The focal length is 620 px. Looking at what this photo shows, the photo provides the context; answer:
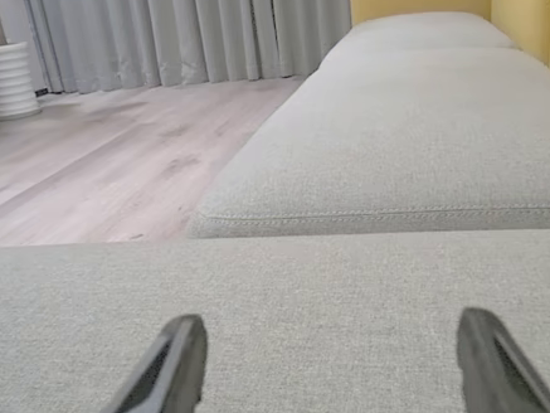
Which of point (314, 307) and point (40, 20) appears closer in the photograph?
point (314, 307)

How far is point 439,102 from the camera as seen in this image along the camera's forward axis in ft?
3.080

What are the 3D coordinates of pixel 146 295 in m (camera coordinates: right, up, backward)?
(-0.081, -0.057, -0.401)

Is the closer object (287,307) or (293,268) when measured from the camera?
(287,307)

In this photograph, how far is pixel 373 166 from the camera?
70.6cm

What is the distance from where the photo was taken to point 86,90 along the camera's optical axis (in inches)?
163.90

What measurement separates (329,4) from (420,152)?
125.59 inches

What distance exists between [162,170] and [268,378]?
1.946 meters

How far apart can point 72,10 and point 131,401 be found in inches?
168.23

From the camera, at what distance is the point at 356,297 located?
0.358 metres

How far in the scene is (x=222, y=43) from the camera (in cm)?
389.9

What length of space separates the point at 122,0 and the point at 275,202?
357.3 cm

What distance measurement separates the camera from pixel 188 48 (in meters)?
3.951

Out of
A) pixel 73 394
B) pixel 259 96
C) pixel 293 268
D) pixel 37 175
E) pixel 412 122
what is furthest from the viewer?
pixel 259 96

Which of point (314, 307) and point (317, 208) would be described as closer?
point (314, 307)

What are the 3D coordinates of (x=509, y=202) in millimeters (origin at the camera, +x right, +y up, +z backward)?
(237, 5, -618)

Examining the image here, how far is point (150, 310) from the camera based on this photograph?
380mm

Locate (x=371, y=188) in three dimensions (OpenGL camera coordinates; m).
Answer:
(0.105, 0.019, -0.670)

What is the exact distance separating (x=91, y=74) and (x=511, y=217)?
3862 millimetres

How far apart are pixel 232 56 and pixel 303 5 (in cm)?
52.2

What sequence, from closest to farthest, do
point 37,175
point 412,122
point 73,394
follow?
1. point 73,394
2. point 412,122
3. point 37,175

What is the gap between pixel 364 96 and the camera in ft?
3.451

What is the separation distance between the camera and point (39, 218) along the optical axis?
6.072ft
